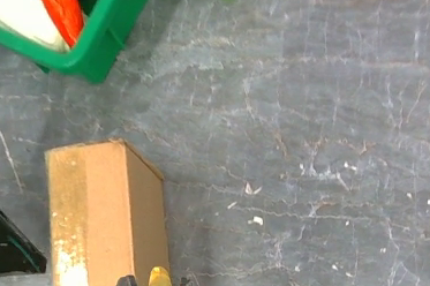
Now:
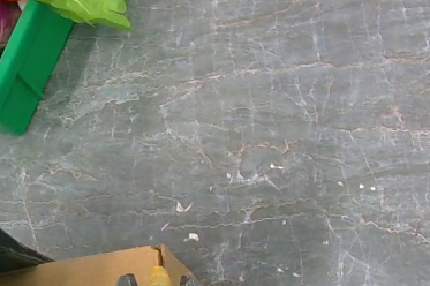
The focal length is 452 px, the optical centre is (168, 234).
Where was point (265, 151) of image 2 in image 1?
[342, 149]
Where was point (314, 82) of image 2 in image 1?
[405, 84]
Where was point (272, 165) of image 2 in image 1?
[346, 164]
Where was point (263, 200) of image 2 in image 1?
[331, 197]
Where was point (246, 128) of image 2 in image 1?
[327, 121]
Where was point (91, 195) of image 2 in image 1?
[163, 160]
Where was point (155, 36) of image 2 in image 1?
[248, 0]
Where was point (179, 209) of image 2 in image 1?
[247, 191]
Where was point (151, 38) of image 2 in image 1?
[244, 2]
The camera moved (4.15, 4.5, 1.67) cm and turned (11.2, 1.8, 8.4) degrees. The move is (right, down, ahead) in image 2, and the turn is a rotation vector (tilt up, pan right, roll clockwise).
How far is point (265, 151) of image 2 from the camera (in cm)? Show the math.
Same point in image 1: (342, 149)
Lens distortion: small
Corrected for the turn = (342, 149) rotated by (-11.2, -1.8, -8.4) degrees = (315, 216)
Disparity in y = 216 - 151 = 65 px
Pixels from centre = 216 - 234 = -18 px
Depth = (focal length * move down - pixels from centre * move ahead) / disparity = (452 * 4.5 - (-18) * 1.67) / 65 = (2034 - (-30.06)) / 65 = 2064.06 / 65 = 31.8 cm
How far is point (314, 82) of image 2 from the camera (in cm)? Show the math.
Same point in image 1: (405, 84)
Lens distortion: small
Corrected for the turn = (405, 84) rotated by (-11.2, -1.8, -8.4) degrees = (360, 149)
Disparity in y = 149 - 82 = 67 px
Pixels from centre = 149 - 234 = -85 px
Depth = (focal length * move down - pixels from centre * move ahead) / disparity = (452 * 4.5 - (-85) * 1.67) / 67 = (2034 - (-141.95)) / 67 = 2175.95 / 67 = 32.5 cm
